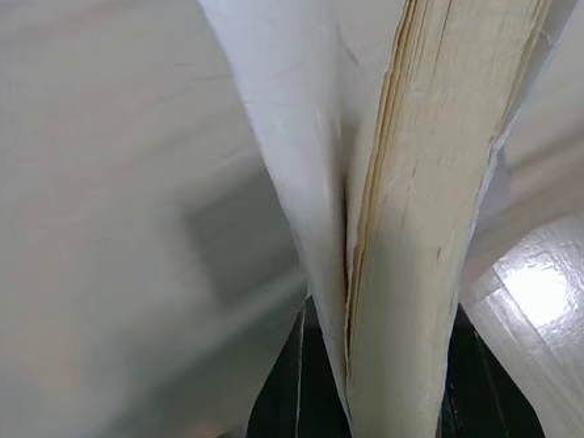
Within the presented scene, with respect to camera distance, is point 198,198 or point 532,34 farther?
point 198,198

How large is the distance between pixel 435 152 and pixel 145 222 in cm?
25.3

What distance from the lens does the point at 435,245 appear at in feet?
0.207

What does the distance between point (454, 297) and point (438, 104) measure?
0.079 feet

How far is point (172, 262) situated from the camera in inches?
11.41

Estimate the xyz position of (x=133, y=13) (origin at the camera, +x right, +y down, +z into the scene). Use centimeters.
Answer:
(-9.6, -12.4, 33.1)

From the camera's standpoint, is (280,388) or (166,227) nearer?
(280,388)

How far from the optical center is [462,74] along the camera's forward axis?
64 mm

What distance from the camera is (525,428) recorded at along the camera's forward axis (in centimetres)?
6.4

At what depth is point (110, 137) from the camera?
1.031ft

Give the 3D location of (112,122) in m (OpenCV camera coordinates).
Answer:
(-0.103, -0.056, 0.316)

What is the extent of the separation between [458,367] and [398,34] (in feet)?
0.147

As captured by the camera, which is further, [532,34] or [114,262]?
[114,262]

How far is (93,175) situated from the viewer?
1.019 feet

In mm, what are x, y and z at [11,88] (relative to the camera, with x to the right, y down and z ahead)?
(-169, -79, 335)

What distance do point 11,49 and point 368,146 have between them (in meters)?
0.344

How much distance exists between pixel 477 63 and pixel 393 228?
0.023m

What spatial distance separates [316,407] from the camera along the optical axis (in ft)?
0.216

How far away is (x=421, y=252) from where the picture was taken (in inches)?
2.49

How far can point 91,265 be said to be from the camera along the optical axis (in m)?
0.298

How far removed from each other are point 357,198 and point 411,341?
0.062ft
